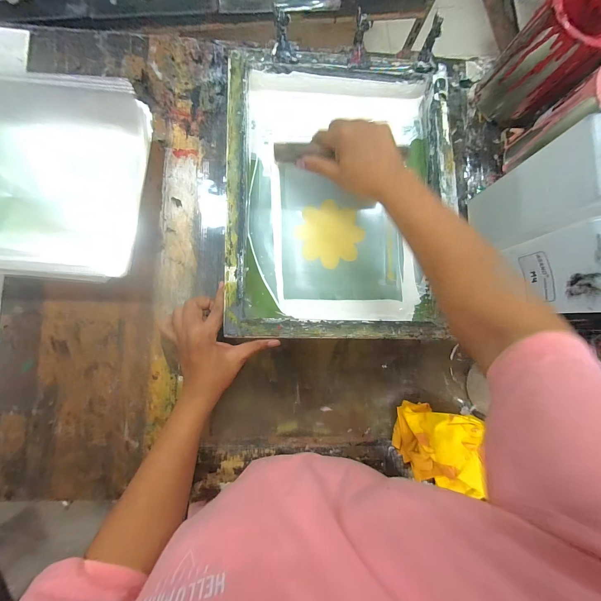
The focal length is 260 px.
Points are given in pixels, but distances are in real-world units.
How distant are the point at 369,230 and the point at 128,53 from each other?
1.673ft

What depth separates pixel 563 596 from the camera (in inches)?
5.39

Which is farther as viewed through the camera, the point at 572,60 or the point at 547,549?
the point at 572,60

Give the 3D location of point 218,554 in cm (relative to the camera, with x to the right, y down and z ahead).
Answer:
(-6.7, 20.6, 21.2)

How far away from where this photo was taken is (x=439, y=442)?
378mm

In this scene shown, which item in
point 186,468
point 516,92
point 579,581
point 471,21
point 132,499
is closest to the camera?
point 579,581

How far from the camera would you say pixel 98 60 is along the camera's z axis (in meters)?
0.44

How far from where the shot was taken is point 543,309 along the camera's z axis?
244mm

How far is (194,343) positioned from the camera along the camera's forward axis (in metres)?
0.35

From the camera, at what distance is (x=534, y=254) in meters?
0.32

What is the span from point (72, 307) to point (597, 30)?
847 millimetres

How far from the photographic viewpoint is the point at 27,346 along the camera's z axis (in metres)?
0.39

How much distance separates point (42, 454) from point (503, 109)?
91.4 cm

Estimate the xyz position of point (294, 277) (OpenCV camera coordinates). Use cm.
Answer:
(-1.0, -3.6, 41.6)

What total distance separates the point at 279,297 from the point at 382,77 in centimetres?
40.0

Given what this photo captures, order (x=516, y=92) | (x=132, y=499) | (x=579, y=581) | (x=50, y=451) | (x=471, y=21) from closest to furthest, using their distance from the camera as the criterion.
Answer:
(x=579, y=581) < (x=132, y=499) < (x=50, y=451) < (x=516, y=92) < (x=471, y=21)

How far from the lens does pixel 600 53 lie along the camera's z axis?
343 mm

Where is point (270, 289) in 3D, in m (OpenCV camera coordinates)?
(-0.046, -0.017, 0.410)

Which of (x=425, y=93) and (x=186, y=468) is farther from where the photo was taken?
(x=425, y=93)

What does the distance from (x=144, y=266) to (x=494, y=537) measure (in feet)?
1.62

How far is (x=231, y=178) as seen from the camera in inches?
15.24

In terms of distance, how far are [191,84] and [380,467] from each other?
2.299 ft
